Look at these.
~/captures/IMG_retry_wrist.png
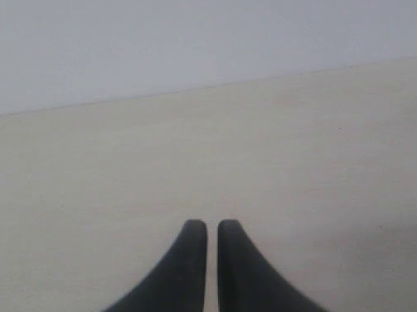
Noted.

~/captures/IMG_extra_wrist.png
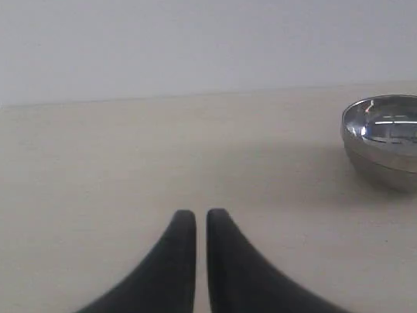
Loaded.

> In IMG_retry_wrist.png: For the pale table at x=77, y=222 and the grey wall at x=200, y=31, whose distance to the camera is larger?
The grey wall.
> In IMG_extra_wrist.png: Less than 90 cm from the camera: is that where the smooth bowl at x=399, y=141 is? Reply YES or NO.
YES.
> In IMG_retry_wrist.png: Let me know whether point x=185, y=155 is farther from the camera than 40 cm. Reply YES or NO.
YES.
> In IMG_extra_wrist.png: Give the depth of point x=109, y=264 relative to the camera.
~36 cm.
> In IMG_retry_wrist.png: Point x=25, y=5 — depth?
~58 cm.
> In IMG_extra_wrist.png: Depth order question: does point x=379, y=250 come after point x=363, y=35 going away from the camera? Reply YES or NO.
NO.
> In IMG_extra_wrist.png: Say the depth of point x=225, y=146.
~52 cm.
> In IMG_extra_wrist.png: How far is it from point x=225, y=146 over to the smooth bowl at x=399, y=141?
~21 cm.
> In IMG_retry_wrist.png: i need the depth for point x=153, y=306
~7 cm.
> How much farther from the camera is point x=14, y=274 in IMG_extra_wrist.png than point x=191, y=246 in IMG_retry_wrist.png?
26 cm.
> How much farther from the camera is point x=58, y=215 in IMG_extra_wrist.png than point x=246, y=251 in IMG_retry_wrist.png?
32 cm.
